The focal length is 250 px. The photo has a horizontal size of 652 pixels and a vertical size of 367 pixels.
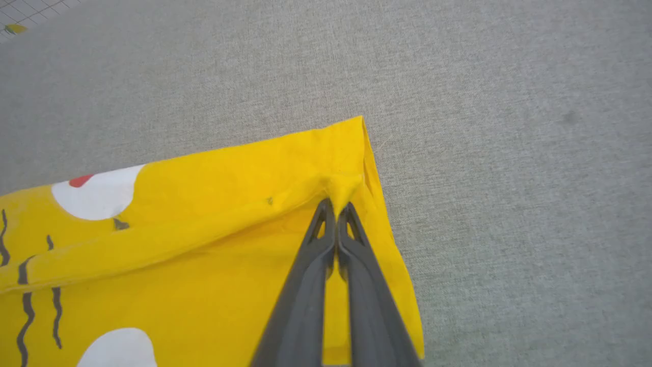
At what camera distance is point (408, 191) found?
0.140m

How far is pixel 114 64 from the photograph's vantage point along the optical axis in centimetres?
21.7

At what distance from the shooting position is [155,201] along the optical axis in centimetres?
15.5

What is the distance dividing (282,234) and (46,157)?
22.3 centimetres

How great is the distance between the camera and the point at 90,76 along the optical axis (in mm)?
219

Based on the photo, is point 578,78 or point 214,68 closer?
point 578,78

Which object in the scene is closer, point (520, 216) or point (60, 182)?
point (520, 216)

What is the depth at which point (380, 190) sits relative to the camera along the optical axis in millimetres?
139

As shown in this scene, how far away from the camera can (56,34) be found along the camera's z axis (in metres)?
0.264

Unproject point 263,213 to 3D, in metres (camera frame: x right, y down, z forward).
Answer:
(-0.034, 0.017, 0.135)

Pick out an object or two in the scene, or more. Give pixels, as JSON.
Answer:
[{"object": "yellow tuck", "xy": [338, 191]}]

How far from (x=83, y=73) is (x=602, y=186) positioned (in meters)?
0.396

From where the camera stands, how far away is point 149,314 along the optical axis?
0.143 meters

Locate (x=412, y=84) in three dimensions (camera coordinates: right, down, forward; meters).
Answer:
(0.054, -0.061, 0.157)

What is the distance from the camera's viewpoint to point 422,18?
0.172 meters

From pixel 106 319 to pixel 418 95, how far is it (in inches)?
9.23

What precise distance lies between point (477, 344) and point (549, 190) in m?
0.087

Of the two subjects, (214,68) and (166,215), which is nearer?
(166,215)
